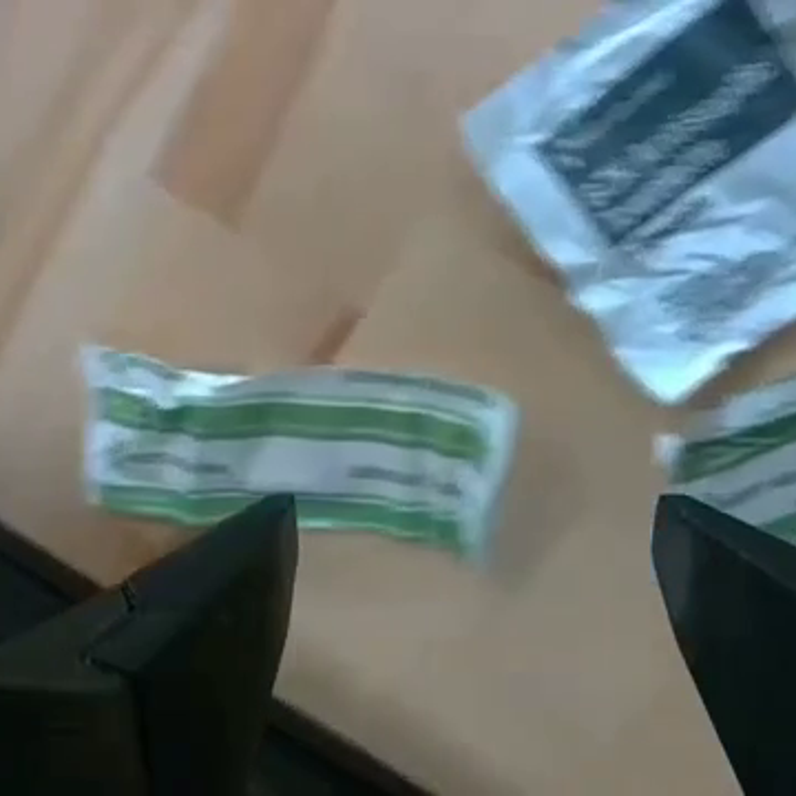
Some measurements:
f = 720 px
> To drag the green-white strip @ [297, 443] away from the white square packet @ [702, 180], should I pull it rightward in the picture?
no
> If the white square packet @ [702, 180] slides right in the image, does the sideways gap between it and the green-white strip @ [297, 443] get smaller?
no
